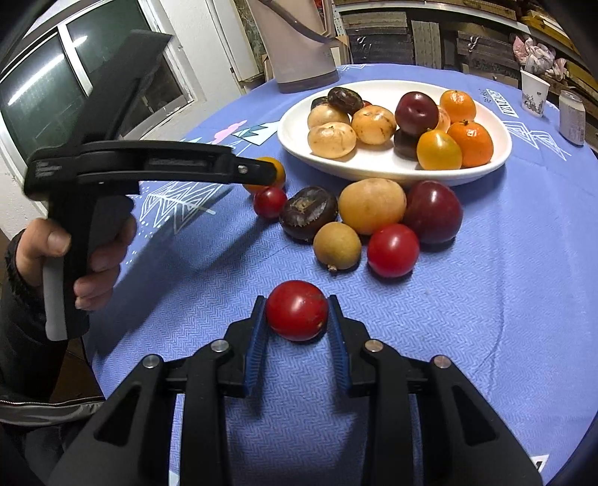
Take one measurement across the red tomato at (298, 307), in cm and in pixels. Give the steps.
Real size ≈ 3.0 cm
Edges: (287, 339), (307, 282)
Size in pixels = √((307 − 287)² + (339 − 282)²) = 60 px
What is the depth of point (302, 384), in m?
0.104
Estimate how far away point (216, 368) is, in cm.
6.7
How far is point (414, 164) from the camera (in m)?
0.173
